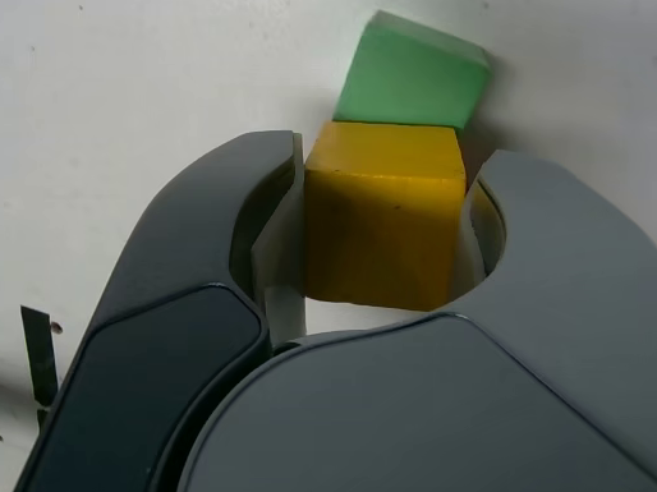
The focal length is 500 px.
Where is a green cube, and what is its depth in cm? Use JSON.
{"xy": [410, 76], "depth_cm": 15.1}
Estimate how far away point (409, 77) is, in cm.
15.1
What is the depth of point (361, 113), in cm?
15.7
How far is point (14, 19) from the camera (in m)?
0.22
